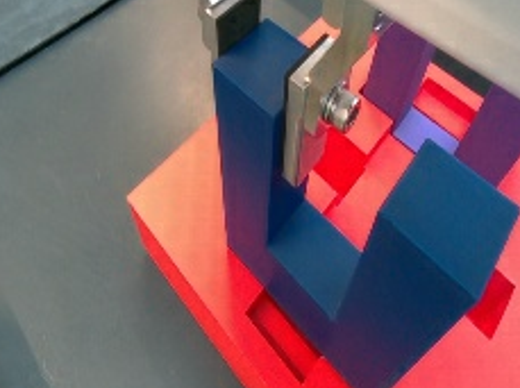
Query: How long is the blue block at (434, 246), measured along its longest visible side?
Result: about 3.8 in
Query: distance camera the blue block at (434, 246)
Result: about 4.1 in
